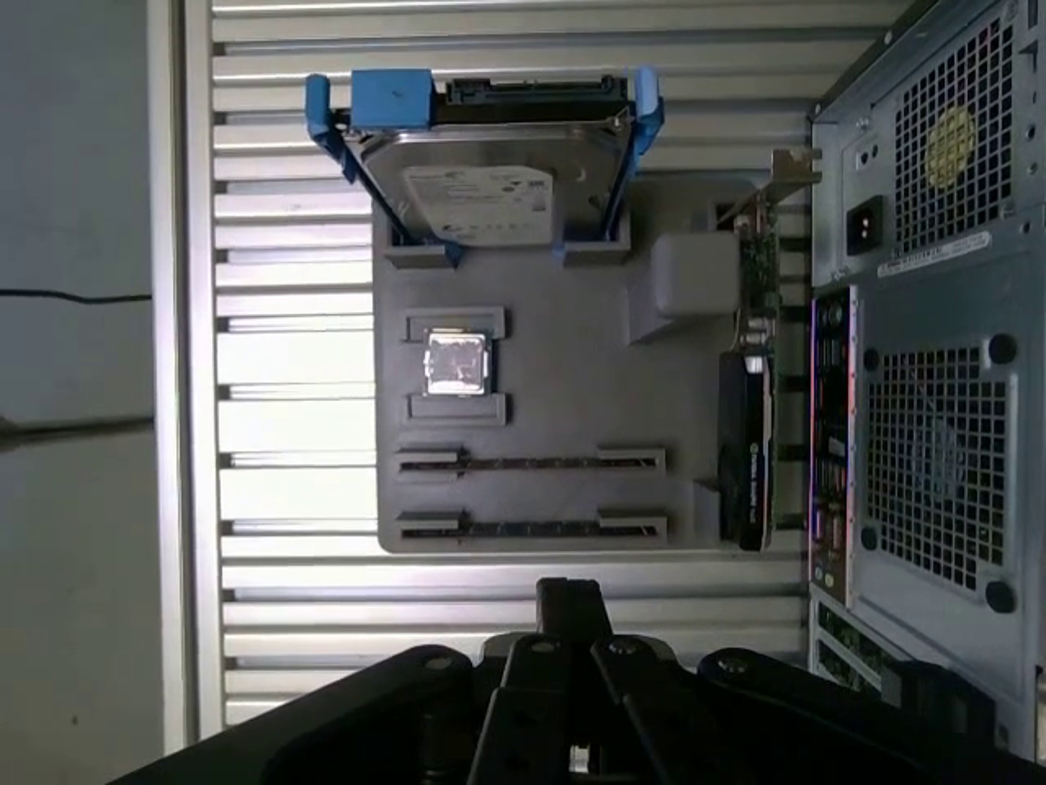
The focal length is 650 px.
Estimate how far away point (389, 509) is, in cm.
36.2
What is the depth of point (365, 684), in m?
0.099
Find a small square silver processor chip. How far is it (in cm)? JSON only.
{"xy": [455, 355], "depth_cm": 34.9}
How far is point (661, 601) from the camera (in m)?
0.368
